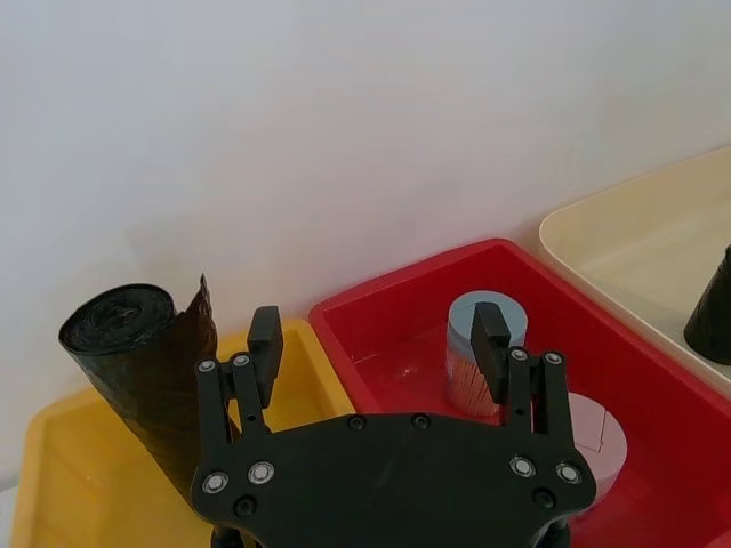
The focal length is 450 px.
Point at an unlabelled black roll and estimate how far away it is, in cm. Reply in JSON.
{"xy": [142, 365], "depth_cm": 18.3}
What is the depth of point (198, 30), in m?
0.220
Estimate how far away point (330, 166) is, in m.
0.292
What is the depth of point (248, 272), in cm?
30.8
